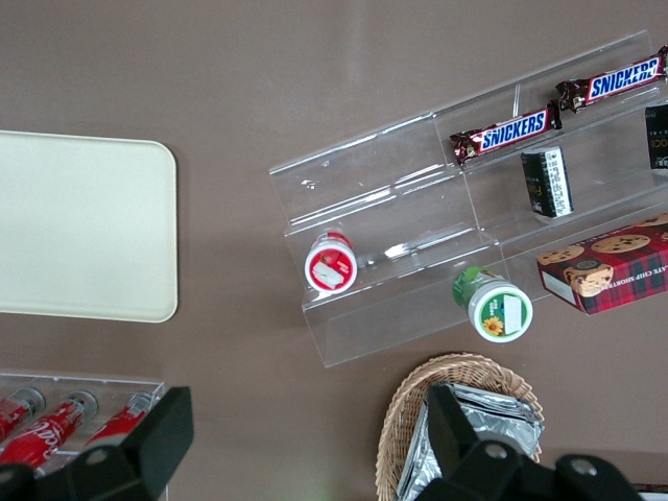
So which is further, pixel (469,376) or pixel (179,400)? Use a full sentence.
Measured from the camera, the farther of pixel (469,376) and pixel (179,400) is pixel (469,376).

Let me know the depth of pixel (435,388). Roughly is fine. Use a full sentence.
The estimated depth of pixel (435,388) from the camera is 0.15 meters.

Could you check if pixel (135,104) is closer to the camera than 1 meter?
Yes

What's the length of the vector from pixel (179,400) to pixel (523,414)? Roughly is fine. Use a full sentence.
Taking depth into account, pixel (179,400) and pixel (523,414) are 0.54 meters apart.

